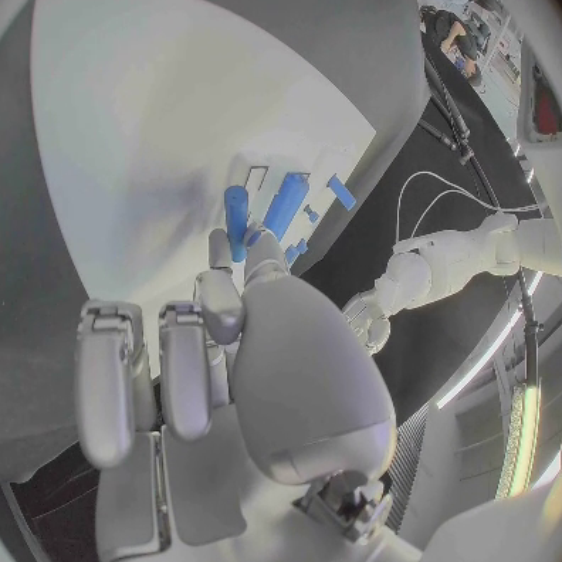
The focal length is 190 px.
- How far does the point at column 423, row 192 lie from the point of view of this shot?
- Approximately 55.0 cm.
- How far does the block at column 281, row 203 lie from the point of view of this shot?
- Approximately 15.7 cm.
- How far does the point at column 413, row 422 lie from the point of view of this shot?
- Approximately 137.5 cm.
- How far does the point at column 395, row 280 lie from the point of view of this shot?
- Approximately 34.6 cm.
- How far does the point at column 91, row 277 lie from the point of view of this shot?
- Approximately 8.1 cm.
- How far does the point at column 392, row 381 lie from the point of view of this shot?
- Approximately 102.3 cm.
